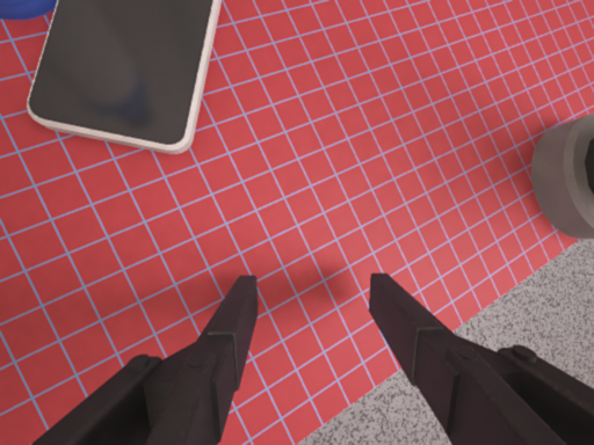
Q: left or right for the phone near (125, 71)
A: Left!
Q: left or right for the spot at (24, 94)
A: Left!
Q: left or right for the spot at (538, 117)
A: Right!
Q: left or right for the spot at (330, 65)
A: Right!
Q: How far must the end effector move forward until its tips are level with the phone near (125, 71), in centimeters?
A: 1.6 cm more.
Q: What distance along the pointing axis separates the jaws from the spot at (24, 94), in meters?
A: That'd be 0.013 m.
